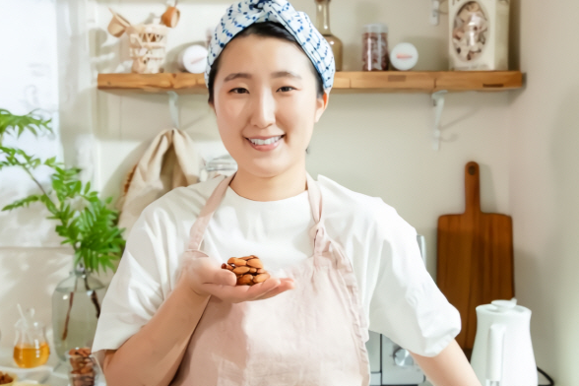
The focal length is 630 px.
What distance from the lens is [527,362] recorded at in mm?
1360

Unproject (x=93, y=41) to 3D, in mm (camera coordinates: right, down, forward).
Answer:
(-544, -418, 1723)

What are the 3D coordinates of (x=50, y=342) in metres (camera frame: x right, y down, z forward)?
(-0.68, 0.42, 1.78)

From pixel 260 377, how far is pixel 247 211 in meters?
0.27

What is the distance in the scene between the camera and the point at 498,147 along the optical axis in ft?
5.85

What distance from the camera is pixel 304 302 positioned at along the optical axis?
100cm

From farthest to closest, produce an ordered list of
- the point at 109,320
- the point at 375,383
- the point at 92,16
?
the point at 92,16 > the point at 375,383 > the point at 109,320

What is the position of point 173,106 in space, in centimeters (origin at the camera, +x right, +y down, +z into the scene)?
(-31, -23, 170)

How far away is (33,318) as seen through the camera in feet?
5.76

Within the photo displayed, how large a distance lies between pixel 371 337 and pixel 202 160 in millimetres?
659

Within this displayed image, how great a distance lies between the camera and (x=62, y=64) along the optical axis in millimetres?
1693

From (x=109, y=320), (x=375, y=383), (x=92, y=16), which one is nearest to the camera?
(x=109, y=320)

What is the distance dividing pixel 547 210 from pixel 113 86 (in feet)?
3.65

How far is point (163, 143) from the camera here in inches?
66.0

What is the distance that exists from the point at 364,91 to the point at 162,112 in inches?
22.0

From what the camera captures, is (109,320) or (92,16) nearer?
(109,320)

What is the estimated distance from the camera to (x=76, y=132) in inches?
67.3

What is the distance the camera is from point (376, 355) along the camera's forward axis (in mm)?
1462

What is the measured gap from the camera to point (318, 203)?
1072mm

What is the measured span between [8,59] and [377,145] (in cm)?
104

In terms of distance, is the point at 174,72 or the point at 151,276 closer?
the point at 151,276

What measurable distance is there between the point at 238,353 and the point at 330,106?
96cm

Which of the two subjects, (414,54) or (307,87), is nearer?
(307,87)
